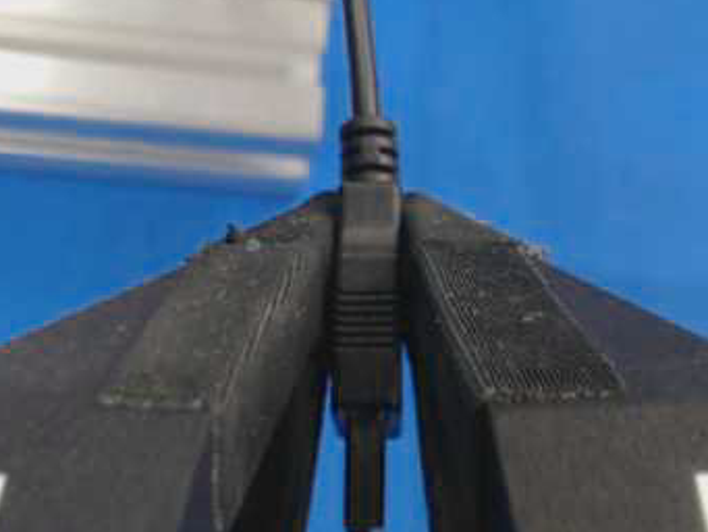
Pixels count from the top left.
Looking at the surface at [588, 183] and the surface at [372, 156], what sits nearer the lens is the surface at [372, 156].
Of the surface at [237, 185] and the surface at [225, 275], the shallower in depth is the surface at [225, 275].
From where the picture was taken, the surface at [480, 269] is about 116 mm away.
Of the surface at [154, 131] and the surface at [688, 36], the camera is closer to the surface at [154, 131].
